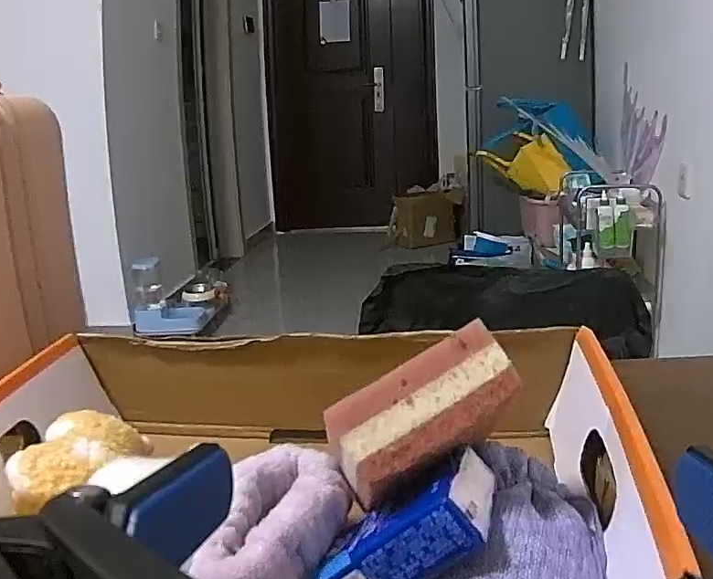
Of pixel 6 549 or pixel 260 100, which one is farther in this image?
pixel 260 100

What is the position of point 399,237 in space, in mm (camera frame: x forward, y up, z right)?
(4229, 321, 268)

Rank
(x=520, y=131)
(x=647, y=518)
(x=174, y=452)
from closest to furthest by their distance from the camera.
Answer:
(x=647, y=518), (x=174, y=452), (x=520, y=131)

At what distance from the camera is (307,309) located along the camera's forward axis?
322.1cm

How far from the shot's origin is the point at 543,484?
28.4 cm

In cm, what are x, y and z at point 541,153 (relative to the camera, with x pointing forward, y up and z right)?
(242.9, 50.7, 67.9)

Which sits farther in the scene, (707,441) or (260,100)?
(260,100)

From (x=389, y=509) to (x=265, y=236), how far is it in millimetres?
4557

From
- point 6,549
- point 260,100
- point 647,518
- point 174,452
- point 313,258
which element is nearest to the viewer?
point 6,549

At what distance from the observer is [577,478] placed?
307mm

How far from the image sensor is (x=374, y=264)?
3.867m

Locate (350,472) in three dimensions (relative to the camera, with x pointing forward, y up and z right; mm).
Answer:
(249, -68, -3)

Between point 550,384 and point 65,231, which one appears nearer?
point 550,384

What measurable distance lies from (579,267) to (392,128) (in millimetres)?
2899

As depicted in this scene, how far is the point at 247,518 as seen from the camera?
25.4 cm

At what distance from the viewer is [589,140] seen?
8.906ft

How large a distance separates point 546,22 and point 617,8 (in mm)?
502

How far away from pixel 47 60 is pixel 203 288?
1.243 m

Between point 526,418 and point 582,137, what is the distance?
2.221 m

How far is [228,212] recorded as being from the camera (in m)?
3.879

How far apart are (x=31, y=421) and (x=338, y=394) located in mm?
185

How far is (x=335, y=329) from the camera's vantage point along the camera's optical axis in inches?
115.83

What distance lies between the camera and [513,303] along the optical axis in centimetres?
112.8
